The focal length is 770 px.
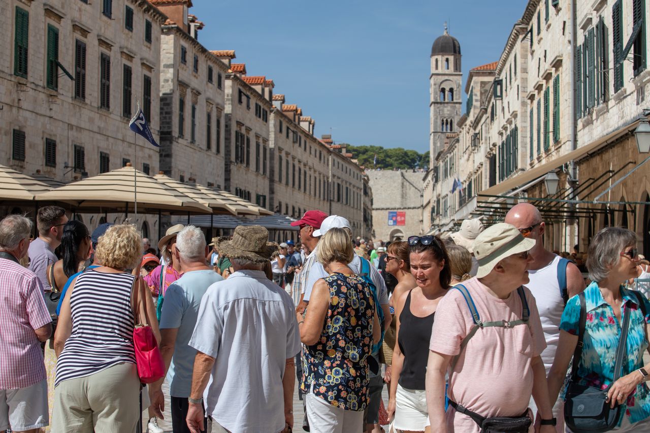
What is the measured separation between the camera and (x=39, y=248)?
6605 millimetres

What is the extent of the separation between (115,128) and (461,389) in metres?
22.9

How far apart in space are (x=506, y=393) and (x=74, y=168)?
20.3 meters

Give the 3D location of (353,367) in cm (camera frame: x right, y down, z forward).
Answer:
(17, 92, 466)

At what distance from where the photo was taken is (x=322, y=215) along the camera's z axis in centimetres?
652

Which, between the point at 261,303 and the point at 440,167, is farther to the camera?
the point at 440,167

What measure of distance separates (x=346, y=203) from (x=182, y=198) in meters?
63.0

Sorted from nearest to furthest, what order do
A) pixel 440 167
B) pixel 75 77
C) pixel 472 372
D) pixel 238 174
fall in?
1. pixel 472 372
2. pixel 75 77
3. pixel 238 174
4. pixel 440 167

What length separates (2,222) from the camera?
18.0 feet

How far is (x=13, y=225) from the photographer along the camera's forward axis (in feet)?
17.9

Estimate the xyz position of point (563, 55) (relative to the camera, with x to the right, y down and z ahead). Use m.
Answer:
(6.40, -4.34, 20.59)

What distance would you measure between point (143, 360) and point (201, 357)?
43 cm

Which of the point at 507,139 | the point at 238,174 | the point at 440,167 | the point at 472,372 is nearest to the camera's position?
the point at 472,372

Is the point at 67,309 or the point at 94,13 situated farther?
the point at 94,13

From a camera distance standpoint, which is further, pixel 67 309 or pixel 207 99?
pixel 207 99

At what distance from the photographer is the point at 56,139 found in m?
21.0

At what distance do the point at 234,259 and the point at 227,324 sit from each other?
1.30 ft

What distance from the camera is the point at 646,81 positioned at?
13000 millimetres

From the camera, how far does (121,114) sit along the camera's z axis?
82.9 ft

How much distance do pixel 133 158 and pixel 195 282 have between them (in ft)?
75.0

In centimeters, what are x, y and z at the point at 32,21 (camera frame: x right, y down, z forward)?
(-752, -502, 1969)

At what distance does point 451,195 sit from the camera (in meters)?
64.4

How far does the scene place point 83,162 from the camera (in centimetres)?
2262
